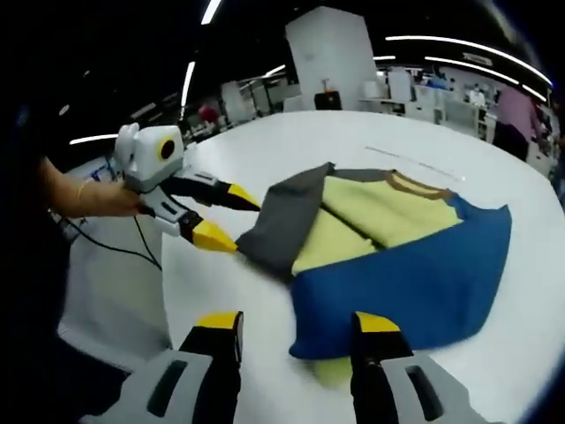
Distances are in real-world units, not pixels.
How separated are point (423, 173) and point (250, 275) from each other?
1.272 feet

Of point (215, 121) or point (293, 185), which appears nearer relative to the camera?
point (293, 185)

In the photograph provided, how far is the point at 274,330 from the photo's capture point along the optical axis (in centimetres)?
16.3

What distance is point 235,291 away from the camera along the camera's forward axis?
8.27 inches

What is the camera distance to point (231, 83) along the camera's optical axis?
3935 millimetres

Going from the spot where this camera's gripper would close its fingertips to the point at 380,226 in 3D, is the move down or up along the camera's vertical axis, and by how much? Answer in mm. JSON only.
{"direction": "up", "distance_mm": 56}

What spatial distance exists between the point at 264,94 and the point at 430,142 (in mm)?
5498

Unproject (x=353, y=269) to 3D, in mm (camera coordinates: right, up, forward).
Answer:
(55, -38, 161)

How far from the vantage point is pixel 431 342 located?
10.1cm

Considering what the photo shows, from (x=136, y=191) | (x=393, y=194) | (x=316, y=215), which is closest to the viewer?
(x=136, y=191)

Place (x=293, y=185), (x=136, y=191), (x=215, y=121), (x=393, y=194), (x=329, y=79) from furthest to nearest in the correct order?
(x=215, y=121) > (x=329, y=79) > (x=293, y=185) > (x=393, y=194) > (x=136, y=191)

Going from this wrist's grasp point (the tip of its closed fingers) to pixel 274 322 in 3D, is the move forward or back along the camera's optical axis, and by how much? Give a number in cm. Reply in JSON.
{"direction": "forward", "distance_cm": 4.3}

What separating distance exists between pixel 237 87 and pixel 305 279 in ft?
19.215

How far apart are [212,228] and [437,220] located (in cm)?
24.8

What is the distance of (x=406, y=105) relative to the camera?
1594mm

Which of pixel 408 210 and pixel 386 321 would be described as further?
pixel 408 210

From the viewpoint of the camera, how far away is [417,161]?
363mm

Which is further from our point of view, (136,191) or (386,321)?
(136,191)

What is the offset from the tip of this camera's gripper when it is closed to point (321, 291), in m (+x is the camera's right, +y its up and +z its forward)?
(0.013, 0.001, 0.026)

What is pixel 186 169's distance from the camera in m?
0.214

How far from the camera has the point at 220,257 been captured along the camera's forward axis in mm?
260

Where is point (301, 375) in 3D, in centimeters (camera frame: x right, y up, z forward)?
(0.7, -12.7, 12.4)

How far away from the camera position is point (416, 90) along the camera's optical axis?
143.4 cm

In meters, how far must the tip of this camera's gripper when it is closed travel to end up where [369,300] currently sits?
0.051

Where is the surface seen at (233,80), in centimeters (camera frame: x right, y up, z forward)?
(-168.9, 415.4, 389.8)

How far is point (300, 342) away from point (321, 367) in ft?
0.107

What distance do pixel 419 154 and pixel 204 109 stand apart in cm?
551.9
